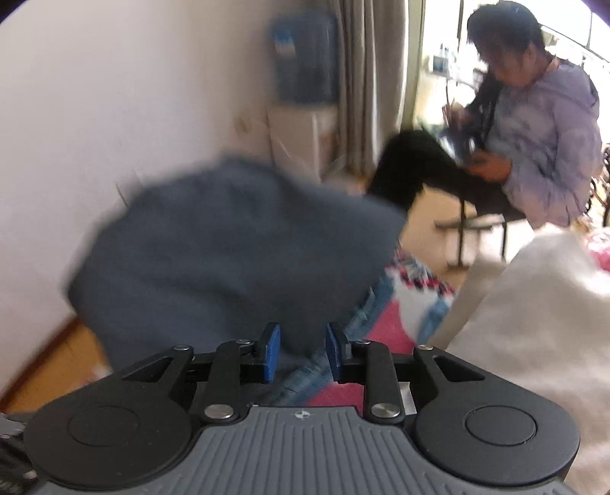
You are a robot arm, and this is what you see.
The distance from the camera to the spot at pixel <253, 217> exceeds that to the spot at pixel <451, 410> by 16cm.
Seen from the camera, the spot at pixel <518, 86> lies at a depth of 44cm.
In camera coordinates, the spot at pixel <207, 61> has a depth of 73cm.
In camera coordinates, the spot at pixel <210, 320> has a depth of 16cm.
